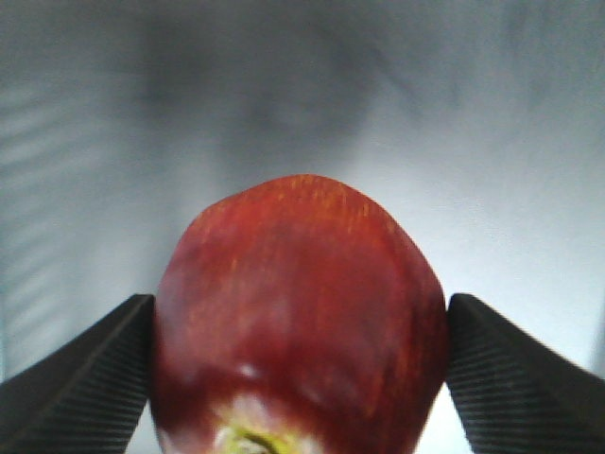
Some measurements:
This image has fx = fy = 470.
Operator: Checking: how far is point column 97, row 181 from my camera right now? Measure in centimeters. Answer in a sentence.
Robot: From where the picture was taken, point column 97, row 181 is about 30.0 cm away.
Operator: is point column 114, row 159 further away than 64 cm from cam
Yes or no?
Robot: No
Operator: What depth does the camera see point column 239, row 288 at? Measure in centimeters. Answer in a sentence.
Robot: In camera coordinates, point column 239, row 288 has a depth of 9.4 cm.
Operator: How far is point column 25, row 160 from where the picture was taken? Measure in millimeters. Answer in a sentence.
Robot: From the lens, point column 25, row 160 is about 296 mm away.
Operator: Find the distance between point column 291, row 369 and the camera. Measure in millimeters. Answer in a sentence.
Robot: The camera is separated from point column 291, row 369 by 84 mm.
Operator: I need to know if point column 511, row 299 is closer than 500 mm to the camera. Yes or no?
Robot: Yes
